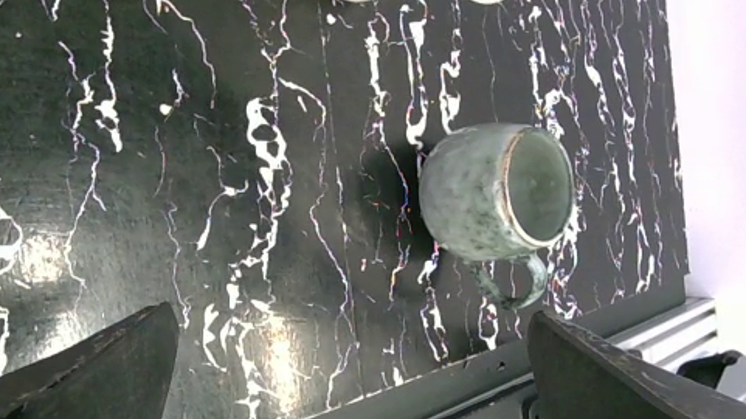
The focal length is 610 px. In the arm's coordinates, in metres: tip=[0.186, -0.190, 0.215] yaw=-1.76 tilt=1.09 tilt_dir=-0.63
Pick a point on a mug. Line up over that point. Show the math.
Mug: pixel (497, 183)
Going straight down, the gripper lands at: (105, 302)
Offset right in the image ≈ 0.206 m
Offset up in the image ≈ 0.075 m
Image right, in the arm's axes = (cos(yaw), sin(yaw)) = (cos(-1.76), sin(-1.76)) = (-0.188, -0.982)
Image up, in the arm's axes = (-sin(yaw), cos(yaw)) = (0.982, -0.188)
Move = offset right × image right + offset up × image up = 0.206 × (-0.188, -0.982) + 0.075 × (0.982, -0.188) = (0.035, -0.216) m
Goal = tip + move = (0.186, -0.190) + (0.035, -0.216) = (0.221, -0.406) m
Distance to move = √(0.035² + (-0.216)²) = 0.219 m
Lined up before moving (within 0.02 m)? 0.219 ≥ 0.02, so no
